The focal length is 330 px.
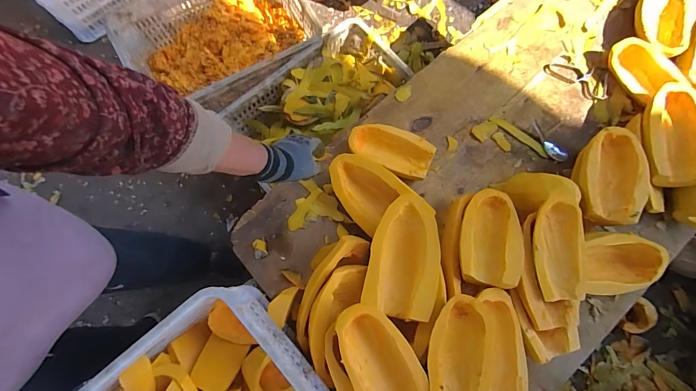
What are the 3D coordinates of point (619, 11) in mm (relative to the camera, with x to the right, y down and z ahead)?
(684, -466, 843)

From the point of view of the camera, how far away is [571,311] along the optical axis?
0.63 metres

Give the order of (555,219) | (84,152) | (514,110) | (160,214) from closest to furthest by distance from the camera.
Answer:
(84,152) → (555,219) → (514,110) → (160,214)

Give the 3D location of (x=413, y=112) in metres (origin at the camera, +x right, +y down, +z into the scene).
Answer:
(0.158, -0.201, 0.802)

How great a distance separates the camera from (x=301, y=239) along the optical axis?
0.72 metres

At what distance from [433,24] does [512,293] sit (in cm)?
102.5

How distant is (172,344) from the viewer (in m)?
0.60

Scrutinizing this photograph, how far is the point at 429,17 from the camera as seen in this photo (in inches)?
48.95

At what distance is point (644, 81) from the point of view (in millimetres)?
763

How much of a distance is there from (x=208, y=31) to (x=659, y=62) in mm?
1181

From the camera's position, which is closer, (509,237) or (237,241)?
(509,237)

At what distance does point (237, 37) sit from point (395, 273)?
2.840 feet

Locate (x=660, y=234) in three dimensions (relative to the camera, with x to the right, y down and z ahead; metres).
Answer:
(0.702, 0.088, 0.750)

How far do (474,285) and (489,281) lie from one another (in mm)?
36

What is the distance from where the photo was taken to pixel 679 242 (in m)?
0.74

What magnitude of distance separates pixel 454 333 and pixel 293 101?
2.301 feet

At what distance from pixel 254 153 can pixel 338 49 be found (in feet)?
2.27

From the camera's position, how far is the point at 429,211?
2.104ft

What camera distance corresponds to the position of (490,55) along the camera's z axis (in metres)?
0.83

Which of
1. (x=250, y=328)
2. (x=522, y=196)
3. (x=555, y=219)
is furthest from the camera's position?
(x=522, y=196)

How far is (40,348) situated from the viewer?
51.0 centimetres

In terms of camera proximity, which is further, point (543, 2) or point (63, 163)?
point (543, 2)

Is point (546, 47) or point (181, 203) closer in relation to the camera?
point (546, 47)
